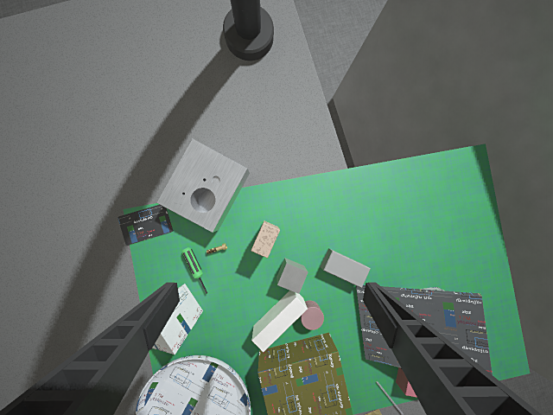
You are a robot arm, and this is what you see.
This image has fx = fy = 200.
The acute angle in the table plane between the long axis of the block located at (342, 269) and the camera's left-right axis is 25°.
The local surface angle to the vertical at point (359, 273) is 90°.
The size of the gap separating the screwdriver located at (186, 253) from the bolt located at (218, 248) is 2.1 cm.
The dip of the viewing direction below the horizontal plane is 88°.
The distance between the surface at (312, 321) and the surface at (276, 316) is 6.6 cm.
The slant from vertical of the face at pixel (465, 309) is 58°.
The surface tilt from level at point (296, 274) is 0°.
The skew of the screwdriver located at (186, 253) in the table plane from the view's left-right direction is 65°.
